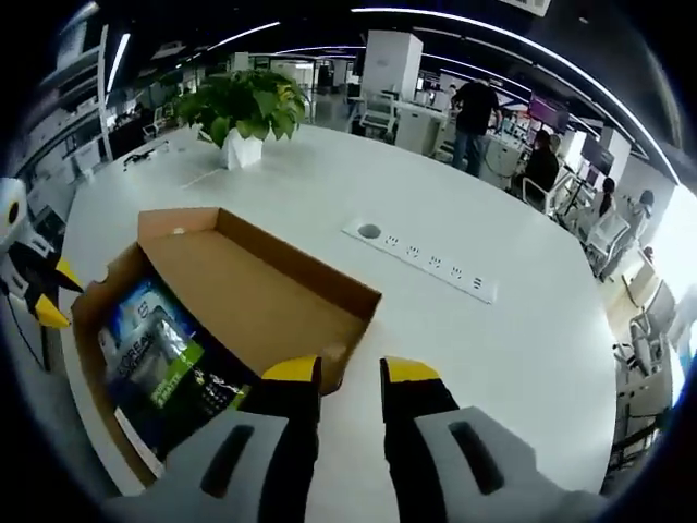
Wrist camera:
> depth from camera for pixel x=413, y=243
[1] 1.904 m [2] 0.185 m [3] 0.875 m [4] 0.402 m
[4] 0.402 m
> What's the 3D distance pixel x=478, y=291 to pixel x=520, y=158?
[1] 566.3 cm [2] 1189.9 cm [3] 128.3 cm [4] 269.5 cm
[4] 269.5 cm
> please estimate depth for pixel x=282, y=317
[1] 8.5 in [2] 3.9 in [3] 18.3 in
[1] 8.5 in
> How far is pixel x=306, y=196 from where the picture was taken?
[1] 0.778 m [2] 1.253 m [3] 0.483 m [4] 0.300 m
[3] 0.483 m
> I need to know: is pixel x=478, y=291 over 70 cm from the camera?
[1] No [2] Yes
[1] No
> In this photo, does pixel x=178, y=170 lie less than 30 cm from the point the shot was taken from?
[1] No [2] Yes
[1] No
